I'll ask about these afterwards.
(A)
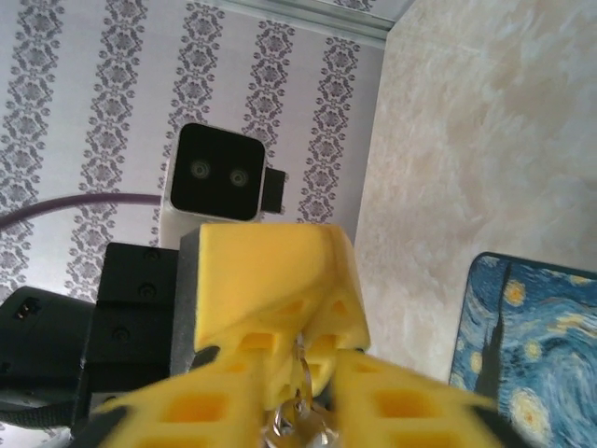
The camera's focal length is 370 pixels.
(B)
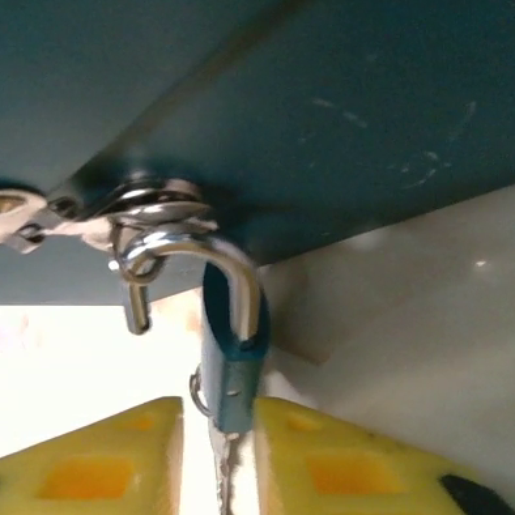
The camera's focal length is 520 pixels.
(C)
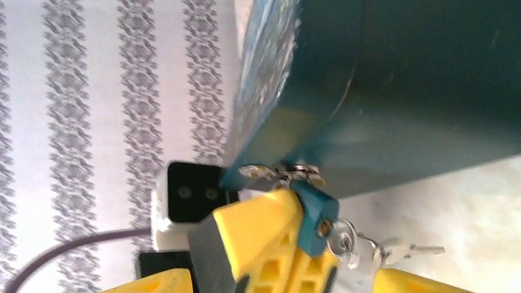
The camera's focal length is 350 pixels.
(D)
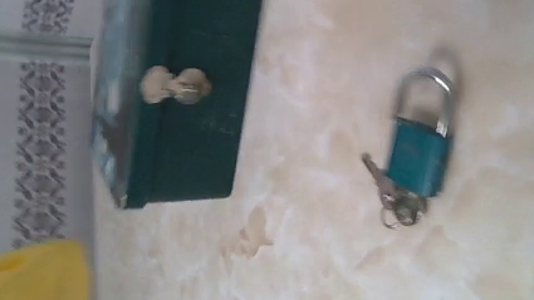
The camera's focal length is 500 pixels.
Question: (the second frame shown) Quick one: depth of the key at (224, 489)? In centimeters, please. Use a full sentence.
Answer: The estimated depth of the key at (224, 489) from the camera is 11.5 centimeters.

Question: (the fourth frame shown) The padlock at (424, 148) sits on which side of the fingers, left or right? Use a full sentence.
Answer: To center on the padlock at (424, 148), the arm must translate right.

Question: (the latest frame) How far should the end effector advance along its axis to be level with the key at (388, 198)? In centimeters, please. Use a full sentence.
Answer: The along-axis distance from the fingertips to the key at (388, 198) works out to 10.2 centimeters.

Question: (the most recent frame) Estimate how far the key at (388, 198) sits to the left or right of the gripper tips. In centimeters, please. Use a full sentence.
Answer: The left-right offset of the key at (388, 198) with respect to the end effector is 3.3 centimeters to the right.

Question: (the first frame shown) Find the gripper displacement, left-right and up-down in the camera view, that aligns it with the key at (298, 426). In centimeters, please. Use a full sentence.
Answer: Depth aside, aligning with the key at (298, 426) needs a move of 0.1 centimeters to the left and 1.3 centimeters down.

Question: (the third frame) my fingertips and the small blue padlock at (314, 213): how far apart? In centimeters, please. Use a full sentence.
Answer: The small blue padlock at (314, 213) is located 4.5 centimeters from the end effector's fingertips.

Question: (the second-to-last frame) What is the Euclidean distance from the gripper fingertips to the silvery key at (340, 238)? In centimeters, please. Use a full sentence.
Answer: Measured at the fingertips, my distance to the silvery key at (340, 238) is 4.2 centimeters.

